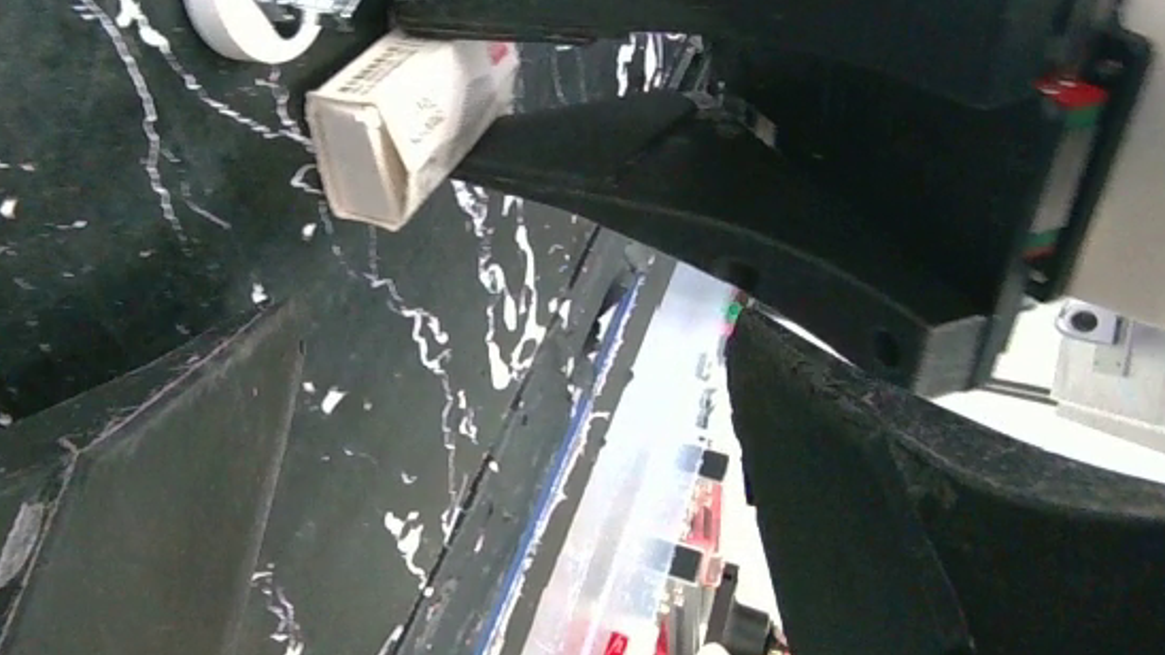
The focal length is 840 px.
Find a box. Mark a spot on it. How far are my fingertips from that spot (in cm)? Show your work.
Where the fingertips would meet: at (507, 324), depth ≈ 14.9 cm
Box: at (398, 118), depth ≈ 15.9 cm
Ahead = object depth - fingertip depth = 15.9 - 14.9 = 1.0 cm
Right of the fingertips ≈ -2.1 cm
Down from the fingertips ≈ -3.8 cm
Distance = sqrt(ahead^2 + right^2 + down^2) = sqrt(1.0^2 + (-2.1)^2 + (-3.8)^2) = 4.5 cm
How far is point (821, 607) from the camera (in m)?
0.10
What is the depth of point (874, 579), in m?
0.09
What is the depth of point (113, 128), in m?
0.12
